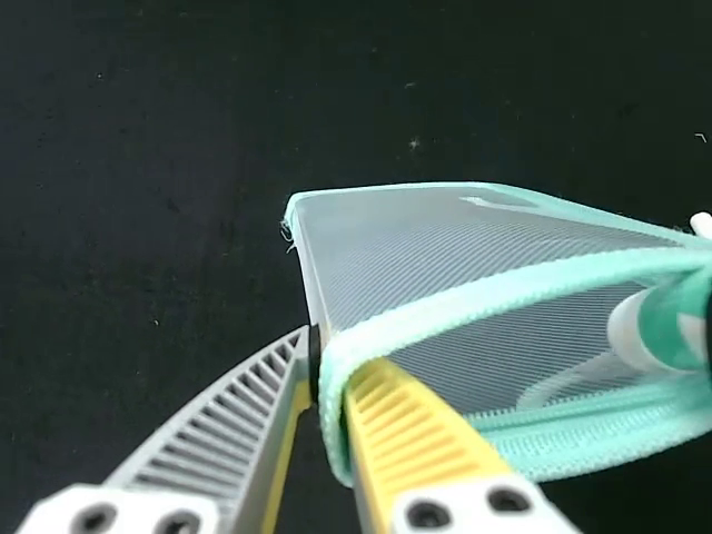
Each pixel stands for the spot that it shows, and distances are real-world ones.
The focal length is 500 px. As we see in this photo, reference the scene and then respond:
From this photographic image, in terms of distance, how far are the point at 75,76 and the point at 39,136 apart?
40mm

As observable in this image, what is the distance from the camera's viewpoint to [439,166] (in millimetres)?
284

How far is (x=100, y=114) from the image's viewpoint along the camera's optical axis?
0.28 meters

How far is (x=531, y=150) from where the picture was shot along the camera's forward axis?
28.7 centimetres

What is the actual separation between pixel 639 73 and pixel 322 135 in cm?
19.2

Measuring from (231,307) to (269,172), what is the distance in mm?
77

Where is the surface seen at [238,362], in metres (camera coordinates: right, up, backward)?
(-0.054, -0.052, -0.259)

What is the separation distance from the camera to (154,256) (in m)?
0.27

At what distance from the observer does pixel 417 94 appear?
0.29 meters

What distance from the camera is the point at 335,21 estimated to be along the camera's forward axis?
0.30m

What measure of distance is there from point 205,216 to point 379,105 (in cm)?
11.7

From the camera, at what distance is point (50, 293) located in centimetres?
26.4

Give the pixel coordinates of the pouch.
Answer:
(445, 256)

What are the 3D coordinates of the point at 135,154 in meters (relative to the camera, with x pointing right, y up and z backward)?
(-0.116, 0.059, -0.281)

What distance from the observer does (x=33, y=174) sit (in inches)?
10.91
